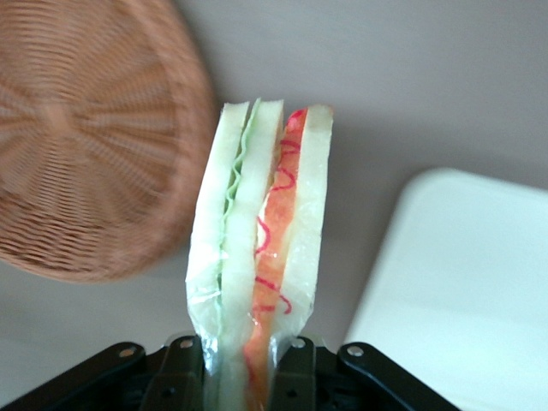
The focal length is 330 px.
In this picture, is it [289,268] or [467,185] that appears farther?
[467,185]

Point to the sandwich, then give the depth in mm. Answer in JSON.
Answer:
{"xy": [258, 248], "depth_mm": 112}

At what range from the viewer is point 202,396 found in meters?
0.100

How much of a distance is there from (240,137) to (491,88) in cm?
22.7

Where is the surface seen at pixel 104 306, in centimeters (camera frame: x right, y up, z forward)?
(-20.4, -11.5, 39.1)

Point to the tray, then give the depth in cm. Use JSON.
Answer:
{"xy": [462, 292], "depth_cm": 32.2}

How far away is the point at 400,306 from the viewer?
1.107 ft

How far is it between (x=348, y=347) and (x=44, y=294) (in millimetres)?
418

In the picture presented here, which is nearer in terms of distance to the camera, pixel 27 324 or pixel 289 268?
pixel 289 268

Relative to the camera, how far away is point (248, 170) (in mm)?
121

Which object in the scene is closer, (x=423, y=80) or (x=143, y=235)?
(x=423, y=80)

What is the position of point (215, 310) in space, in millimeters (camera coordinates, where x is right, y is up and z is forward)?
(-20, -33, 111)

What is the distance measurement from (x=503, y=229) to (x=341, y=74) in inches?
7.80

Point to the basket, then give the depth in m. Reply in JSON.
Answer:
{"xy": [78, 138], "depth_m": 0.296}

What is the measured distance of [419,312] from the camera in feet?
1.107

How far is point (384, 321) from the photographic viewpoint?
1.138ft

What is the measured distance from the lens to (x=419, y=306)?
1.097 ft

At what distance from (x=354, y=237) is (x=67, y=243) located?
281 millimetres

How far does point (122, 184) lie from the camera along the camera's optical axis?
311 millimetres

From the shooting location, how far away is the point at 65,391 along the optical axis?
92mm
